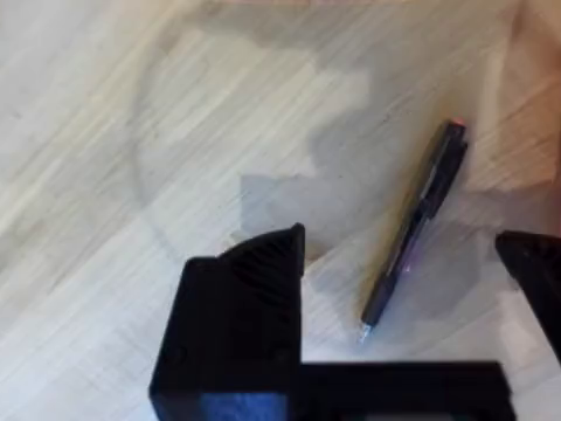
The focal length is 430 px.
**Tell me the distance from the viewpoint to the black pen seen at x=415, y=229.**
It's roughly 9.4 in from the lens.

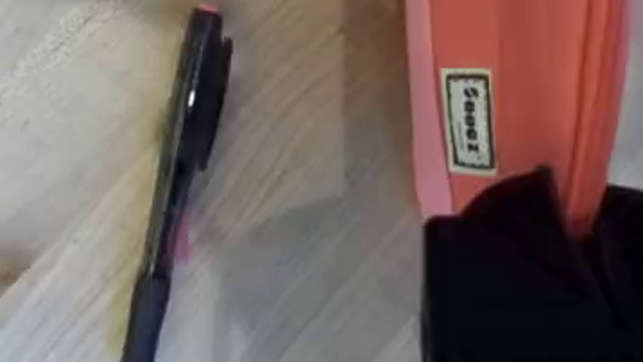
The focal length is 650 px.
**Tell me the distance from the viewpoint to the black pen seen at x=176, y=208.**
It's roughly 9.3 in from the lens.

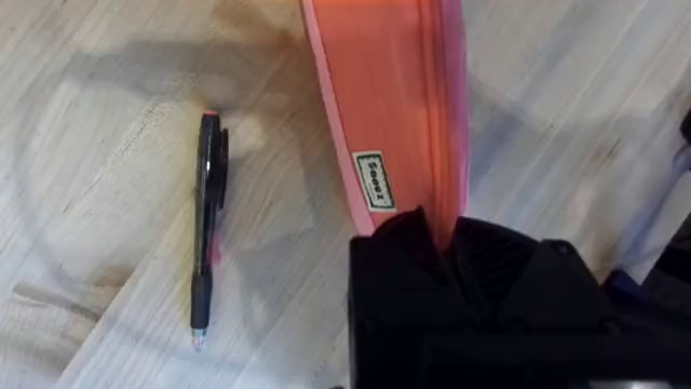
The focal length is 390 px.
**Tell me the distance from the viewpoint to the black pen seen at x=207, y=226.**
It's roughly 9.1 in from the lens.

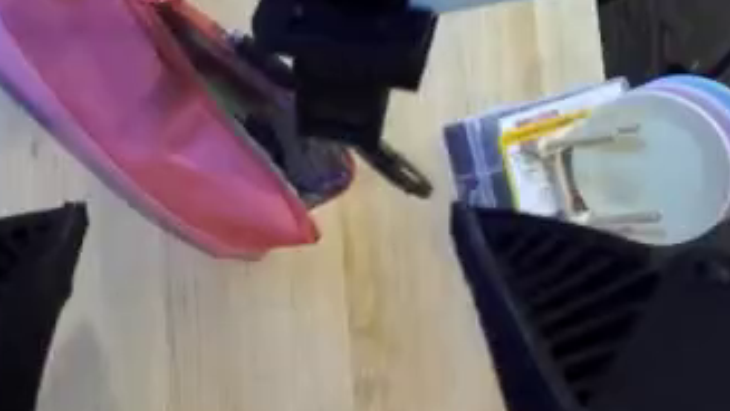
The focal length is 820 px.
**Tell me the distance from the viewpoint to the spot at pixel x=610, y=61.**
It's roughly 89.4 in from the lens.

